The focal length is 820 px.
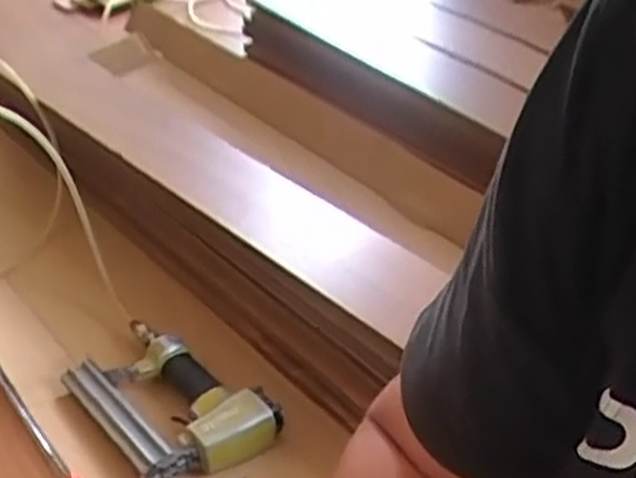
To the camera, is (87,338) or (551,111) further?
(87,338)

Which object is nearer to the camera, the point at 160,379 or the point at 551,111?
the point at 551,111

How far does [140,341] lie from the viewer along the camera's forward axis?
1.076 m

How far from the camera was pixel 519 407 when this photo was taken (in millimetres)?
321

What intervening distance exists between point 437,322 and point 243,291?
2.349 feet

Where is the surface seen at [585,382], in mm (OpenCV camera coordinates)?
(93, 50, 284)

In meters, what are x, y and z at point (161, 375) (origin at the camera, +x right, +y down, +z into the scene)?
(-0.196, 0.171, 1.016)

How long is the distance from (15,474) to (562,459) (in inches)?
30.32

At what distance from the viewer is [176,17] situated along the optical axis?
7.021 feet

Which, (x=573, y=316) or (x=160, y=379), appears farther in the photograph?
(x=160, y=379)

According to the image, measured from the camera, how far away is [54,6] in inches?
108.35

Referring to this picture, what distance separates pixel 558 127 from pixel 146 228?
1.155 m

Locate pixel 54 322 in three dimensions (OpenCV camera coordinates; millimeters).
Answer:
(-363, 114, 1117)

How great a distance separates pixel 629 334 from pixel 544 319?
0.038m

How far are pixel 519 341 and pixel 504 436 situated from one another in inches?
2.00

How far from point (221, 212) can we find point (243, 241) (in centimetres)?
4.6

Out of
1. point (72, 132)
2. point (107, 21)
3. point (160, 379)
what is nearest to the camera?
point (160, 379)

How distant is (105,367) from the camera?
40.84 inches

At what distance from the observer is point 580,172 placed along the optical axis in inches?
10.65

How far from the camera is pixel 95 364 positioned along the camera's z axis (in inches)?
40.55

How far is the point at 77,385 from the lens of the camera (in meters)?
1.002

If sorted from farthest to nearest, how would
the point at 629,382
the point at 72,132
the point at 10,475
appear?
the point at 72,132 > the point at 10,475 > the point at 629,382

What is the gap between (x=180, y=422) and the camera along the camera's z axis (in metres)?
0.945
